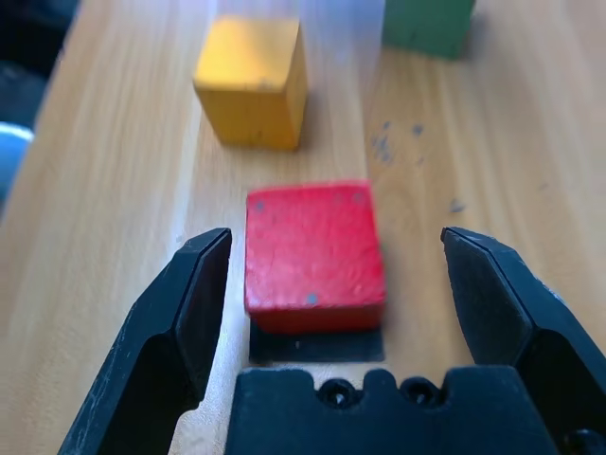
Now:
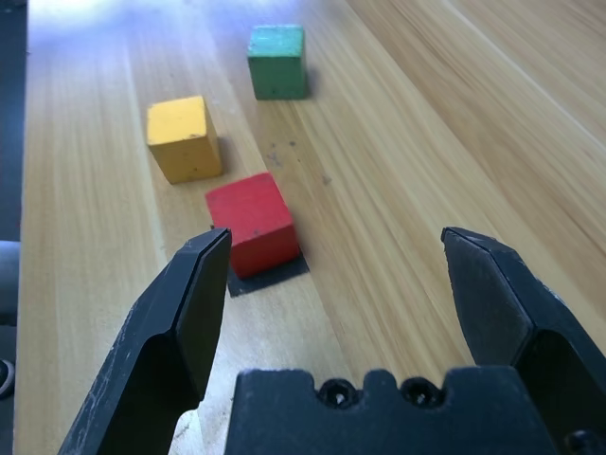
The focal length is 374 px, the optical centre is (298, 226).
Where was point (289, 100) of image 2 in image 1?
[432, 57]
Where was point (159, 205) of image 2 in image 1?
[197, 172]
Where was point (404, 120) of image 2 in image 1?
out of view
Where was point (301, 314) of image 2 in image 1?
hidden
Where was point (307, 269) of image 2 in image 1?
[381, 355]
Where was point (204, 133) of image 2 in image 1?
[281, 83]
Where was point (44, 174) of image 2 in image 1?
[74, 87]
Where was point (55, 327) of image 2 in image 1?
[14, 309]
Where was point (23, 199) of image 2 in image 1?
[40, 114]
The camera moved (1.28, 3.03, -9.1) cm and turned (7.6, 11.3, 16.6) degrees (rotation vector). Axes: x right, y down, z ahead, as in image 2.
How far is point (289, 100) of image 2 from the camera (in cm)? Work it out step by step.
Same point in image 1: (432, 57)
Lens distortion: small
With the camera's turn undone = (432, 57) rotated by (-7.6, -11.3, -16.6) degrees = (308, 100)
Shift in x = 308 - 289 = 19 px
Pixels from centre = 308 - 298 = 10 px
Depth = (focal length × move right - pixels from centre × move ahead) / shift = (374 × 1.28 - 10 × (-9.1)) / 19 = (478.72 - (-91)) / 19 = 569.72 / 19 = 30.0 cm
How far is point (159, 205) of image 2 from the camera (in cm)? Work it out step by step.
Same point in image 1: (197, 172)
Lens distortion: small
With the camera's turn undone = (197, 172) rotated by (-7.6, -11.3, -16.6) degrees = (109, 264)
Shift in y = 264 - 205 = 59 px
Pixels from centre = 264 - 226 = 38 px
Depth = (focal length × move down - pixels from centre × move ahead) / shift = (374 × 3.03 - 38 × (-9.1)) / 59 = (1133.22 - (-345.8)) / 59 = 1479.02 / 59 = 25.1 cm
